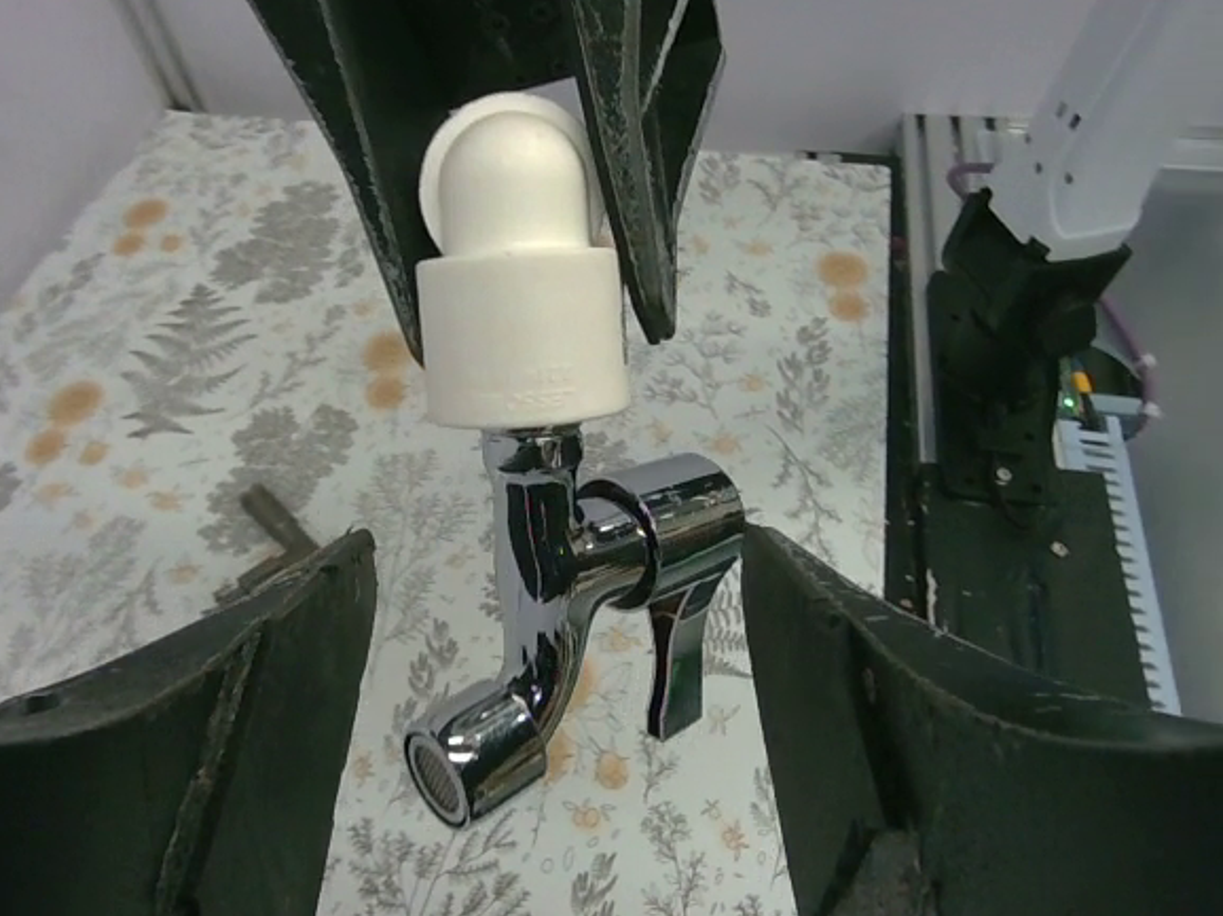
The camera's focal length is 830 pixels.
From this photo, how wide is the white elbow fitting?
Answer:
~3.5cm
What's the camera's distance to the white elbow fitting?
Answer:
~13.6cm
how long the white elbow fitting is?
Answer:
~5.8cm
